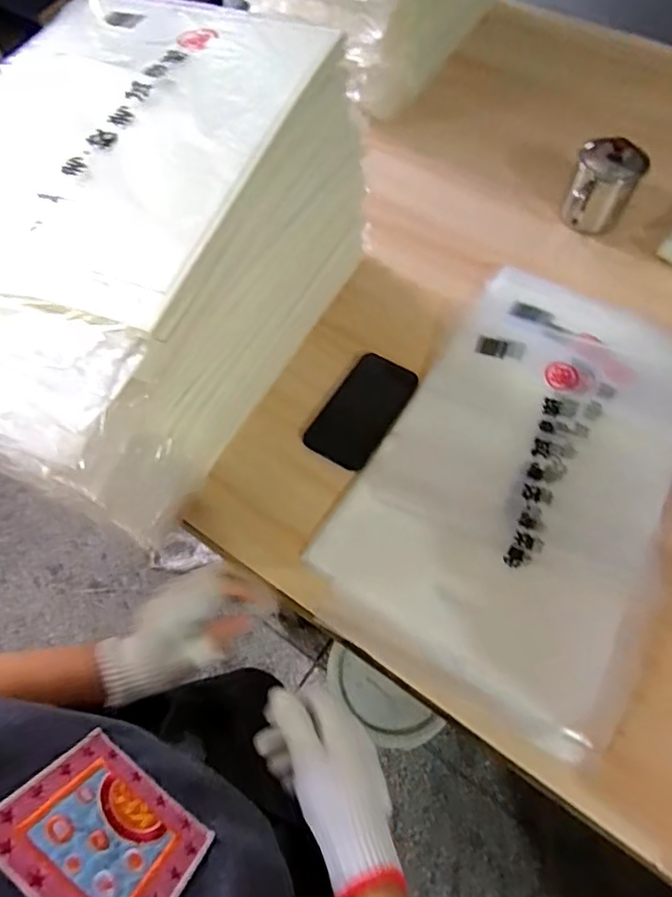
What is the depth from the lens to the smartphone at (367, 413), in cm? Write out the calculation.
Edge pixels: (395, 363), (325, 459)
Actual span across the view ≈ 13.9 cm
Apparent span = sqrt((395 - 325)^2 + (459 - 363)^2) = 119 px
Focal length ≈ 550 px
Distance from the camera = focal length * actual span / apparent span = 550 * 13.9 / 119 = 64.2 cm
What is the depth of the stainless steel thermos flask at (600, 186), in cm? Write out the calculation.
Edge pixels: (627, 139), (572, 229)
Actual span across the view ≈ 14.4 cm
Apparent span = sqrt((627 - 572)^2 + (229 - 139)^2) = 105 px
Distance from the camera = focal length * actual span / apparent span = 550 * 14.4 / 105 = 75.4 cm
